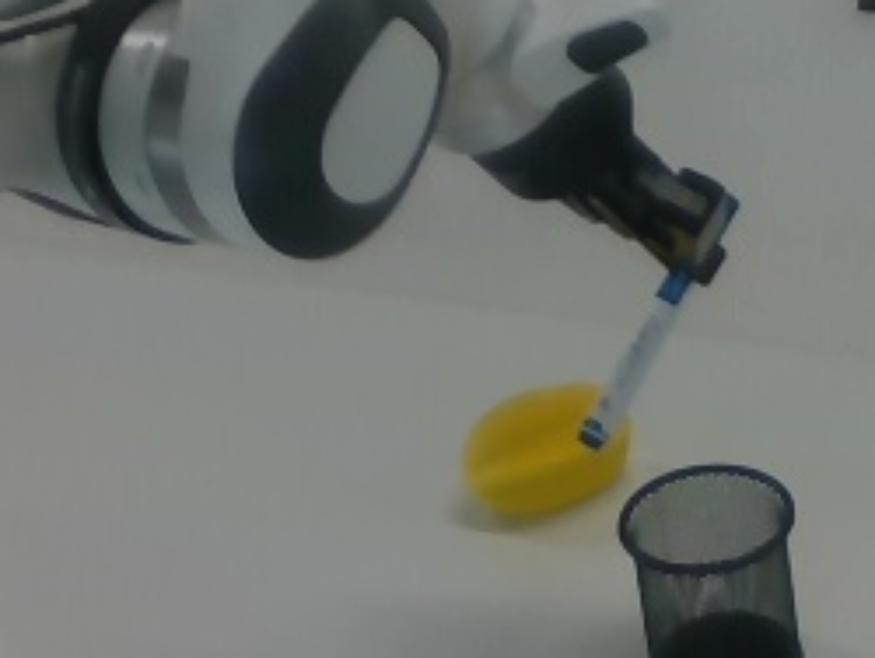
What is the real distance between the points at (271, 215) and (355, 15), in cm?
7.9
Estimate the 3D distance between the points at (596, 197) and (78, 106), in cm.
24.8
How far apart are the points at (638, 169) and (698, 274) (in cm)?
10.5
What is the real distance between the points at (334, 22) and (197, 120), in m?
0.061
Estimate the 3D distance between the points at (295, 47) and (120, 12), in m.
0.093
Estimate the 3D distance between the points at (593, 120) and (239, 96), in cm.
19.6
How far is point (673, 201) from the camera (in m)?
0.944
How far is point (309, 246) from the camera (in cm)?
79.7
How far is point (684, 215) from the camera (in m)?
0.941
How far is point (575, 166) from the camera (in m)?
0.920
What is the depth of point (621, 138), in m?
0.928
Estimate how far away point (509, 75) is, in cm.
86.0
